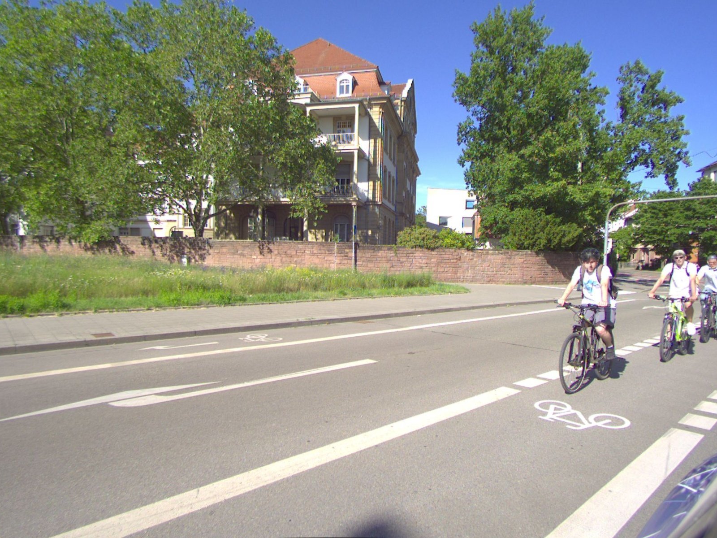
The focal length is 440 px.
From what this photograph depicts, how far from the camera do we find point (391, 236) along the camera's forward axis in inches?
1901

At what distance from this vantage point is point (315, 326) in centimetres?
1053

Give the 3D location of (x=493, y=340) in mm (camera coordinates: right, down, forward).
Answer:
(2726, 1382, 9203)

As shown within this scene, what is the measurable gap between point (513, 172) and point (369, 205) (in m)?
13.1

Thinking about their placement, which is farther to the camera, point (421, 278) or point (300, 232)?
point (300, 232)

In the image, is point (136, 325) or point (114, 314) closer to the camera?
point (136, 325)

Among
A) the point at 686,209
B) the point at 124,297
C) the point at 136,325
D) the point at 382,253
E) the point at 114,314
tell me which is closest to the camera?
the point at 136,325

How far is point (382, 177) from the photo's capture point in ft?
136

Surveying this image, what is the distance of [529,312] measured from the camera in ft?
48.8

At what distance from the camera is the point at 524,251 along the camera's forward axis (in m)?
31.0

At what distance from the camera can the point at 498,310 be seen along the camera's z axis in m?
15.2

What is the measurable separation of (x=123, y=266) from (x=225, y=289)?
6.13 meters

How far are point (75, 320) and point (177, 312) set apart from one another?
7.62ft

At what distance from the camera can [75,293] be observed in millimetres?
11399

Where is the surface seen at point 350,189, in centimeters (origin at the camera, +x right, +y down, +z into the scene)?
(-76, -710, 4140)

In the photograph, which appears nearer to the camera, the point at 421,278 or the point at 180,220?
the point at 421,278

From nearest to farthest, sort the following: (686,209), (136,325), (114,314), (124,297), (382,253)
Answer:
1. (136,325)
2. (114,314)
3. (124,297)
4. (382,253)
5. (686,209)

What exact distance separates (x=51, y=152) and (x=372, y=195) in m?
25.4

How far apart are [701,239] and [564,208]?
6189cm

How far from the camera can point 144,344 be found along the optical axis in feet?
25.7

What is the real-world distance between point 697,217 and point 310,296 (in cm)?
8248

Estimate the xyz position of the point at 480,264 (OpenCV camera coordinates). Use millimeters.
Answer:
(8000, -305, 29746)

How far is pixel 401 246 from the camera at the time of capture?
28674mm
